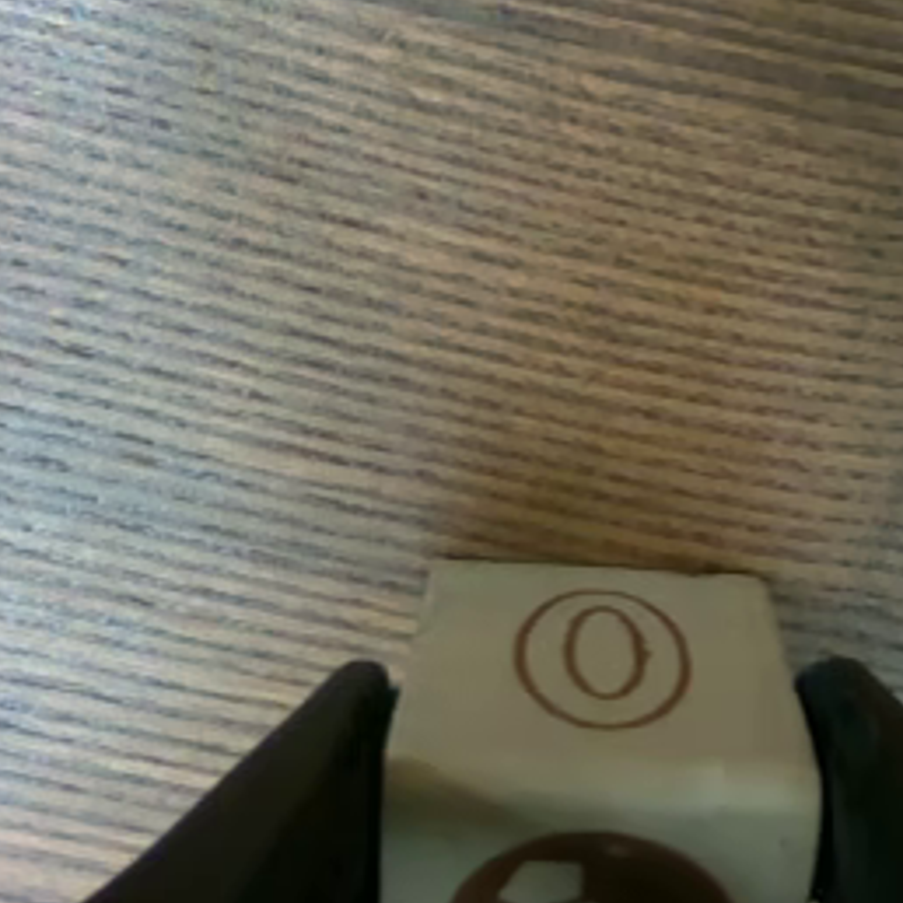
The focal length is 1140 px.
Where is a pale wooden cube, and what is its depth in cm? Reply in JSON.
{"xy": [596, 757], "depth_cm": 7.9}
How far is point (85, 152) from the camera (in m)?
0.094
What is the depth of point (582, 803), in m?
0.077
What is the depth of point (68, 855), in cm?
11.5
